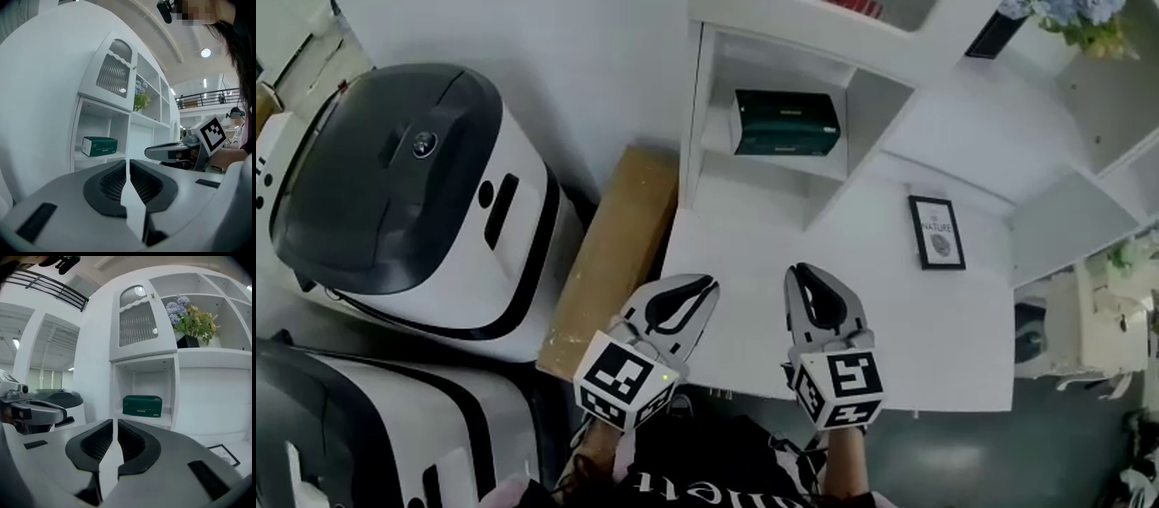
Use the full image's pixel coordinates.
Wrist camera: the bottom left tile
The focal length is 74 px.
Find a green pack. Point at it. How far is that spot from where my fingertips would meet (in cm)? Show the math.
Where the fingertips would meet: pixel (113, 417), depth ≈ 10.7 cm
Green pack: pixel (142, 405), depth ≈ 28.0 cm
Forward = object depth - fingertip depth = 28.0 - 10.7 = 17.3 cm
Right of the fingertips ≈ 10.2 cm
Down from the fingertips ≈ 4.0 cm
Total distance = √(forward² + right² + down²) = √(17.3² + 10.2² + 4.0²) = 20.5 cm
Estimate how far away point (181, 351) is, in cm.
20.3
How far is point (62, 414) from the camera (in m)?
0.106
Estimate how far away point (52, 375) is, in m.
4.856
